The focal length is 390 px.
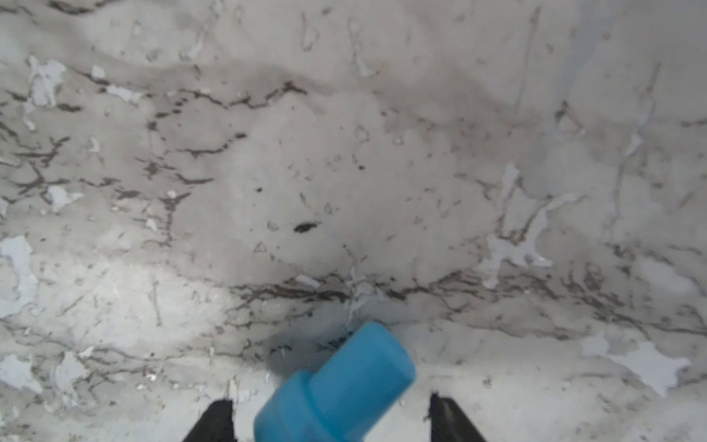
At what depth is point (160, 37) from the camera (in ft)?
0.267

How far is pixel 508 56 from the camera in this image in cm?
9.1

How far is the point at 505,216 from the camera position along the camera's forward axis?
10.3cm

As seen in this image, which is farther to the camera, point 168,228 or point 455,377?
point 455,377

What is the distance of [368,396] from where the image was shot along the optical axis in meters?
0.094

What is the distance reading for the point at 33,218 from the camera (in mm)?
91

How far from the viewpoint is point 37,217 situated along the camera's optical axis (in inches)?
3.59

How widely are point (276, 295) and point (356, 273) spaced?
0.022 m

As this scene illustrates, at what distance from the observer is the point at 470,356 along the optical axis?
0.379 feet

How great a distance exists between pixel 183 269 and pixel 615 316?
0.392ft

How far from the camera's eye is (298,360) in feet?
0.364

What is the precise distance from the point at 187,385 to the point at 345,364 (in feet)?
0.162

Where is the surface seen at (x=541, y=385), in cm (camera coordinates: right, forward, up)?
(5.4, 12.1, -4.5)

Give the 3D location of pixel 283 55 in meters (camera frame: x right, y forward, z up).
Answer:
(-0.016, 0.085, 0.035)

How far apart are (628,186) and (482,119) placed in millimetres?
42

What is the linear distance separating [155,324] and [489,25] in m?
0.109

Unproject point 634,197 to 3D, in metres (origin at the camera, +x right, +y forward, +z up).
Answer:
(0.071, 0.105, 0.006)

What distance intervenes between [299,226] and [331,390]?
0.123 feet

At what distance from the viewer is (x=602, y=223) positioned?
0.107 metres

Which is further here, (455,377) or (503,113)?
(455,377)
